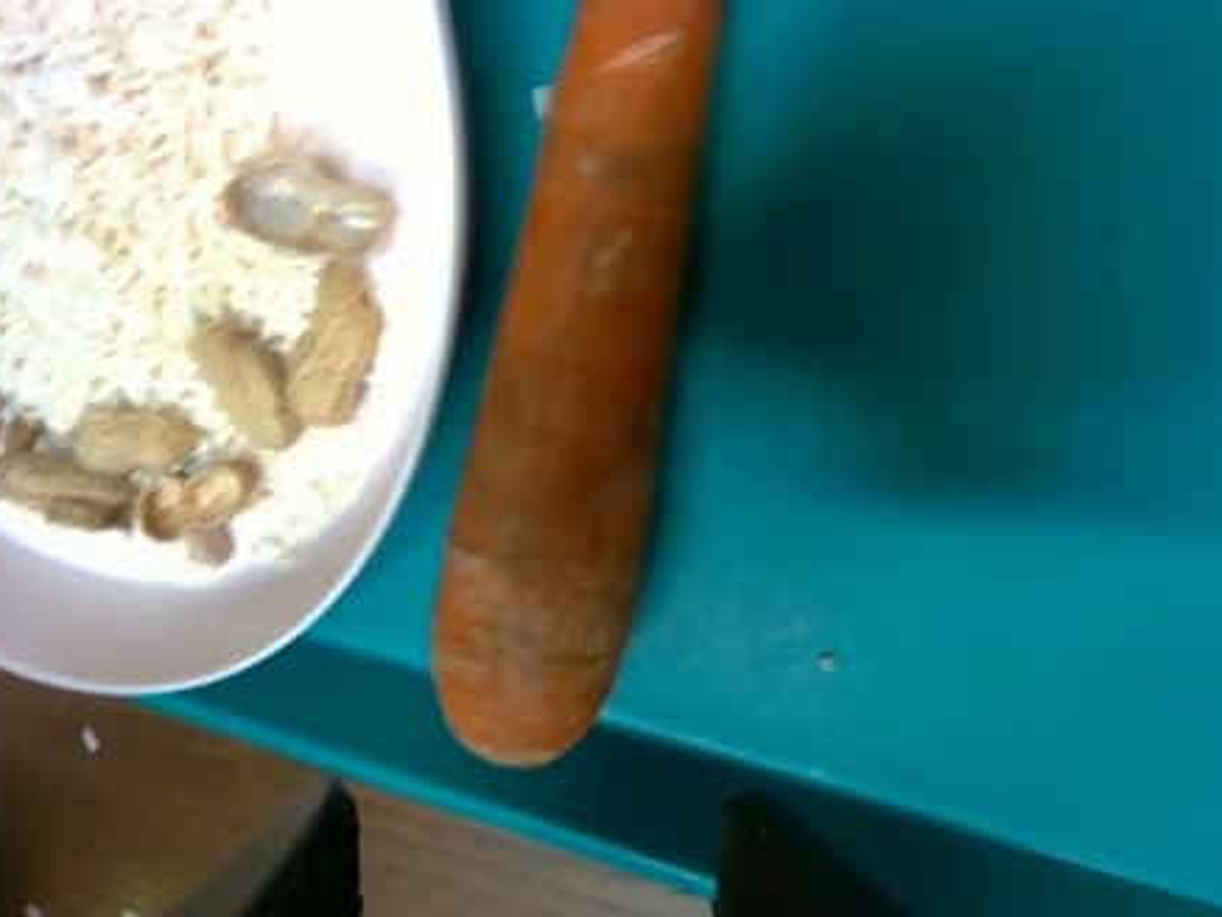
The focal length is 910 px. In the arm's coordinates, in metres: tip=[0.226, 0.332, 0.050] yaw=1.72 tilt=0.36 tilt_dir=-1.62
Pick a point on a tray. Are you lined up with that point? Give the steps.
Tray: pixel (1036, 627)
Spot straight below the gripper: (633, 649)
Offset right in the image ~ 0.053 m
Offset up in the image ~ 0.006 m
Image right, in the arm's axes = (cos(yaw), sin(yaw)) = (cos(1.72), sin(1.72)) = (-0.149, 0.989)
Image up, in the arm's axes = (-sin(yaw), cos(yaw)) = (-0.989, -0.149)
Move = offset right * image right + offset up * image up = 0.053 * (-0.149, 0.989) + 0.006 * (-0.989, -0.149) = (-0.014, 0.052) m
New position = tip + move = (0.226, 0.332) + (-0.014, 0.052) = (0.212, 0.384) m
Length of the move = sqrt((-0.014)**2 + 0.052**2) = 0.054 m
Lined up (within 0.02 m)? 0.054 >= 0.02, so no
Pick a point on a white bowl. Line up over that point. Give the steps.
White bowl: pixel (90, 630)
Spot straight below the gripper: (633, 649)
Offset right in the image ~ -0.110 m
Offset up in the image ~ -0.022 m, ignoring height (the point only appears above the landing spot because of the viewpoint)
Image right, in the arm's axes = (cos(yaw), sin(yaw)) = (cos(1.72), sin(1.72)) = (-0.149, 0.989)
Image up, in the arm's axes = (-sin(yaw), cos(yaw)) = (-0.989, -0.149)
Move = offset right * image right + offset up * image up = -0.110 * (-0.149, 0.989) + (-0.022) * (-0.989, -0.149) = (0.038, -0.106) m
New position = tip + move = (0.226, 0.332) + (0.038, -0.106) = (0.264, 0.226) m
Length of the move = sqrt(0.038**2 + (-0.106)**2) = 0.113 m
Lined up to begin with (within 0.02 m)? 0.113 >= 0.02, so no
